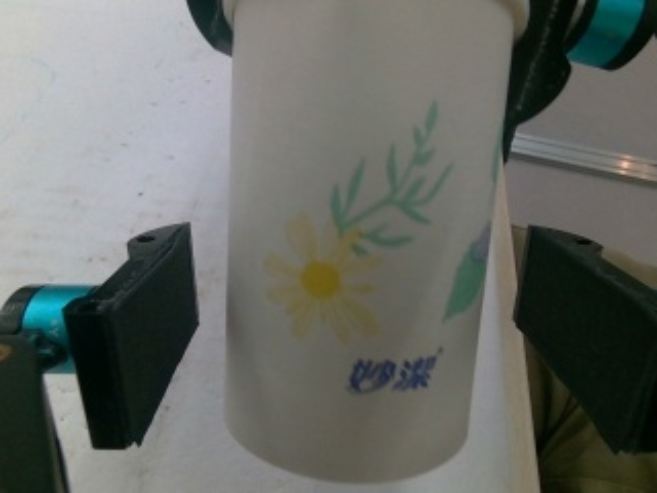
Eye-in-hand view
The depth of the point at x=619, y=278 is 0.07 m.
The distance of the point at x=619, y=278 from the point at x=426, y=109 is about 0.04 m.
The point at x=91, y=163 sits 0.26 m from the camera.
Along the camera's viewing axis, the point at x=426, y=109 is 0.08 m out.
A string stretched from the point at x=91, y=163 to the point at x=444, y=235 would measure 0.25 m.
